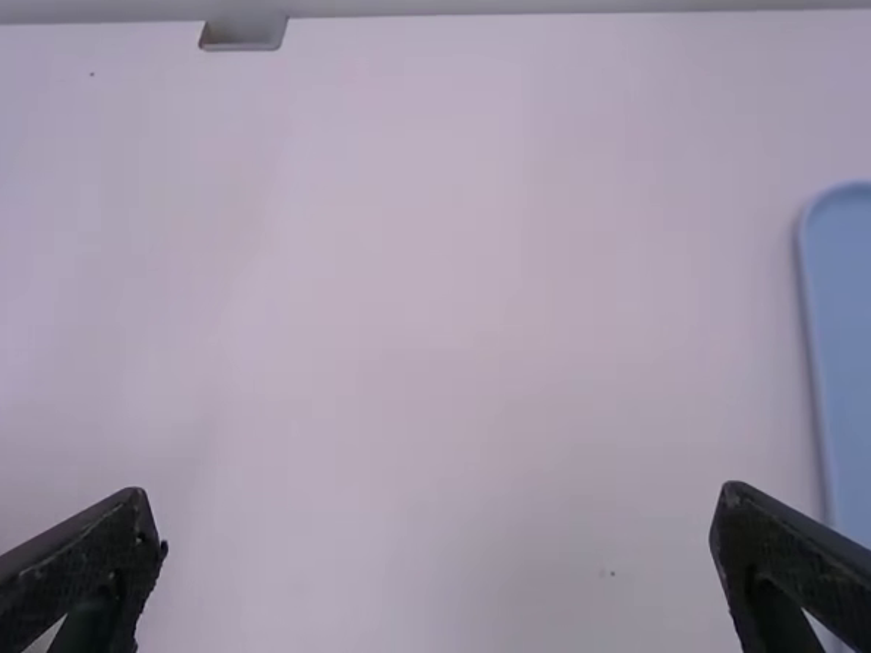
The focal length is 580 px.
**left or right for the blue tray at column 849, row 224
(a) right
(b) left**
(a)

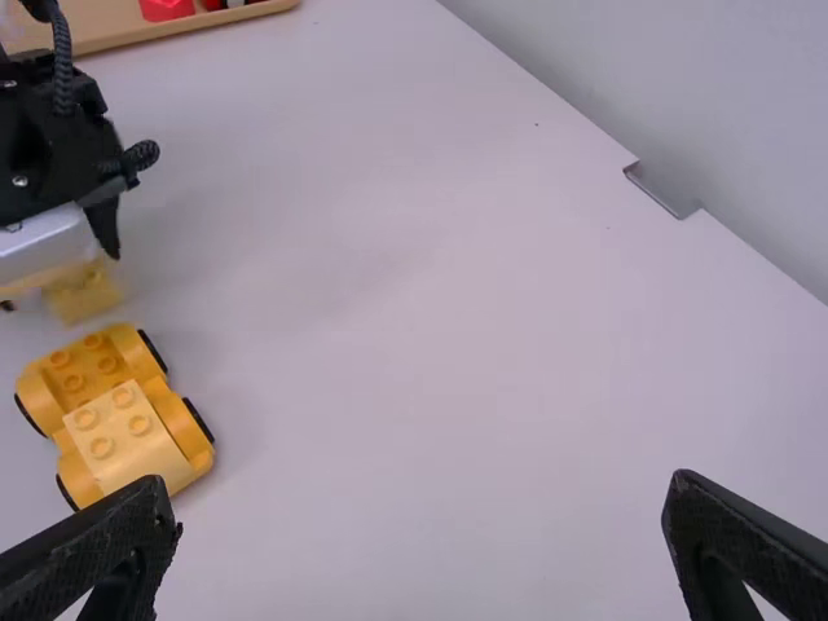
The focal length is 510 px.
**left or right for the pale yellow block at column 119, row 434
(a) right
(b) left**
(b)

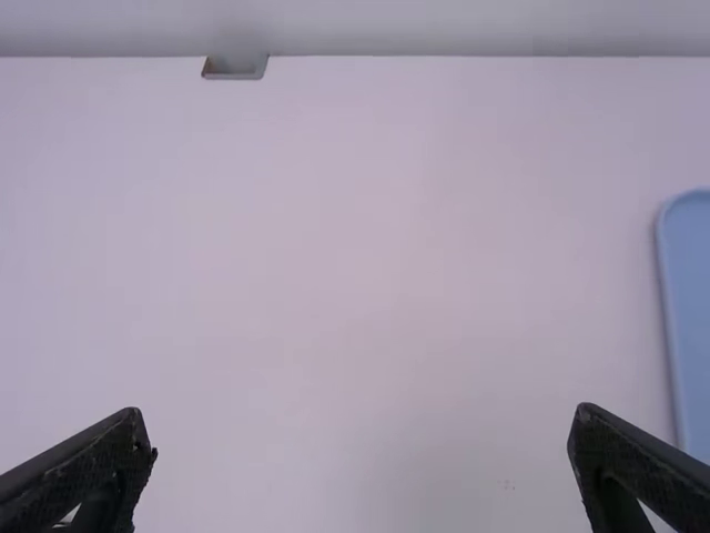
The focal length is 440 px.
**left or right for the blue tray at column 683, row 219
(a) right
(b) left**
(a)

